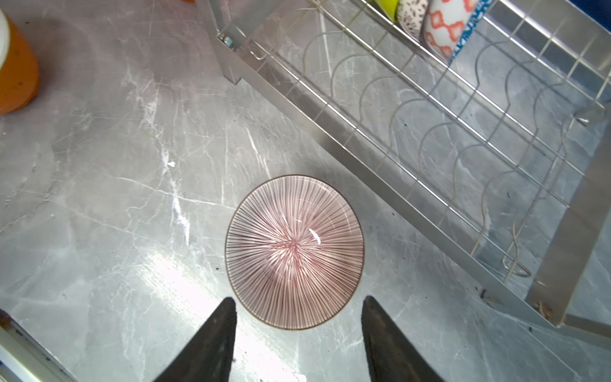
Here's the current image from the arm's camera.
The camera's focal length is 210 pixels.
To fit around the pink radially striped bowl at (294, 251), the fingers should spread 12.3 cm.
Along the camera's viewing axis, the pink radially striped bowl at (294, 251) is 22.4 cm out.
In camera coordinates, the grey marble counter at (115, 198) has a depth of 22.9 cm.
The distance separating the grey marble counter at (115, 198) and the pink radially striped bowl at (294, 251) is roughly 19.8 cm.
